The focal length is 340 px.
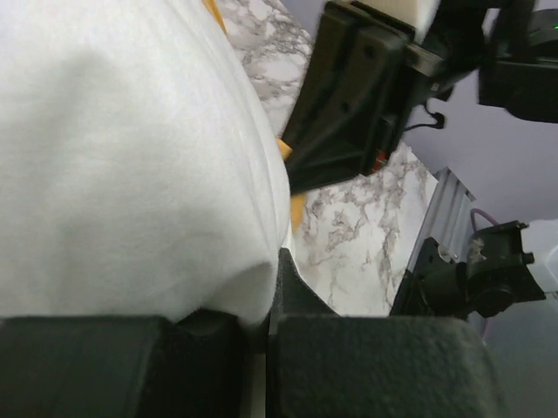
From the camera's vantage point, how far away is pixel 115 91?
64mm

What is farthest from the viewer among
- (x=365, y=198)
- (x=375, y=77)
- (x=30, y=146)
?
(x=365, y=198)

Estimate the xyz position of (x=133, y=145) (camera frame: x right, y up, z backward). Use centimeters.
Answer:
(-2.9, 1.3, -6.5)

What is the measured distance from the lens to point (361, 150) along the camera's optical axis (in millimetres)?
235

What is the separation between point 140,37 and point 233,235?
0.04 meters

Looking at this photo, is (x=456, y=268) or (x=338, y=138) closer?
(x=338, y=138)

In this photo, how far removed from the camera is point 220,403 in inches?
2.28

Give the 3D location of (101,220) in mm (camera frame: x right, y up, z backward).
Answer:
(-35, -1, -66)

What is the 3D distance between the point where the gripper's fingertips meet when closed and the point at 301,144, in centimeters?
9.4

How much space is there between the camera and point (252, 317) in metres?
0.08

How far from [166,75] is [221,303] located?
5.1cm

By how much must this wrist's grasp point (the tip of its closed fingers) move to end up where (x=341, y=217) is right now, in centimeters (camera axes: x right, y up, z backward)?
(8.5, 1.4, -30.0)

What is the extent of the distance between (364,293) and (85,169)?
39.3 centimetres

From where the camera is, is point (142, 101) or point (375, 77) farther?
point (375, 77)

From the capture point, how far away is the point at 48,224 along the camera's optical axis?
0.06 metres

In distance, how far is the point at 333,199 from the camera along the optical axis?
456 mm

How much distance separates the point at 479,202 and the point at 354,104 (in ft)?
1.96

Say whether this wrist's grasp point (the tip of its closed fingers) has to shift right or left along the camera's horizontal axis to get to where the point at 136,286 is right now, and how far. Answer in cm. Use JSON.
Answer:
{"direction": "left", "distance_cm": 2.3}

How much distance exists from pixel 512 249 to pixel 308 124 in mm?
290

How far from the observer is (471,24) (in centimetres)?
24.4

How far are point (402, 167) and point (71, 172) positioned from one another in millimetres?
589

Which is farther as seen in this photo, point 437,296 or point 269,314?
point 437,296

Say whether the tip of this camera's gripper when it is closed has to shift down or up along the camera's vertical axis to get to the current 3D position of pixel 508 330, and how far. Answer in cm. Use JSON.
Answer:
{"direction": "down", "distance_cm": 17.1}

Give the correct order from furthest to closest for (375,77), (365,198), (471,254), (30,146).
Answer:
(365,198)
(471,254)
(375,77)
(30,146)

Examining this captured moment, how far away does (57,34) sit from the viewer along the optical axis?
0.06 metres

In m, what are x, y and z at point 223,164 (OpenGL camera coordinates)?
(-0.013, 0.011, -0.075)

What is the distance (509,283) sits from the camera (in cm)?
36.2
